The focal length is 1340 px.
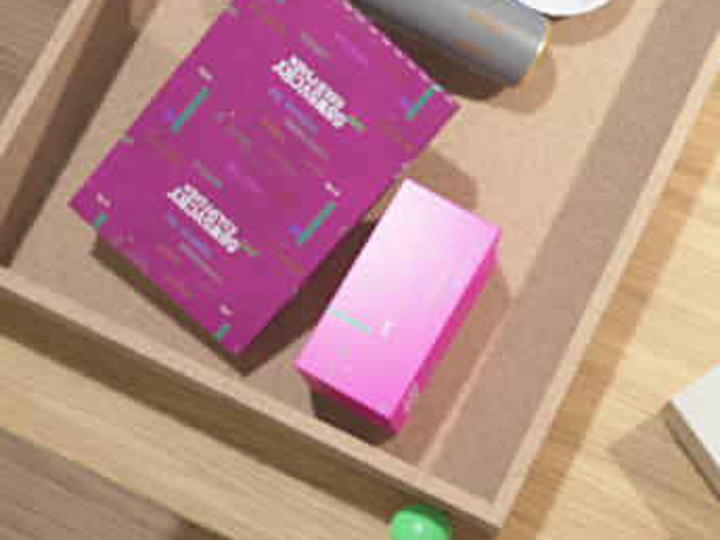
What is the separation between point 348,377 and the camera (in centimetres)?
82.2

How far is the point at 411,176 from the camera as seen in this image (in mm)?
933

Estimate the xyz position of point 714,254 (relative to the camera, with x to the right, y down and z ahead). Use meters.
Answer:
(0.242, -0.011, 0.905)

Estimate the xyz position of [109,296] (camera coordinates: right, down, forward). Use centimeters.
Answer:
(-17.0, 1.8, 92.8)

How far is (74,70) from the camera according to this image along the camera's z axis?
3.040 feet

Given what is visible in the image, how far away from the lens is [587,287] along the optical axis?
0.903m

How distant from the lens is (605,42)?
3.110 feet

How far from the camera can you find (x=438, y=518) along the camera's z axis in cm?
84.1

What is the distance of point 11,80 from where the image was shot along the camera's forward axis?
5.547 feet

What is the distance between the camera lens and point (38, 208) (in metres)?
0.948

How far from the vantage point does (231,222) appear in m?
0.872
